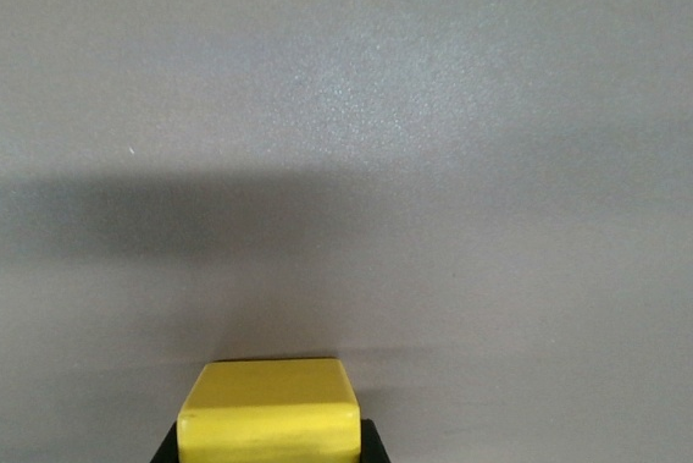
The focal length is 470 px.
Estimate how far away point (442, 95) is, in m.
0.151
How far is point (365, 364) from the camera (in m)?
0.171
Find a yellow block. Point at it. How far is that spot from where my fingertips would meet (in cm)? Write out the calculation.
Where the fingertips would meet: at (274, 442), depth: about 16.4 cm
Yellow block: at (269, 428), depth: about 12.8 cm
Forward = object depth - fingertip depth = 12.8 - 16.4 = -3.6 cm
Right of the fingertips: about 0.1 cm
Down from the fingertips: about -1.7 cm
Total distance = sqrt(forward^2 + right^2 + down^2) = sqrt((-3.6)^2 + 0.1^2 + (-1.7)^2) = 4.0 cm
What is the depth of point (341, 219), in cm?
15.9
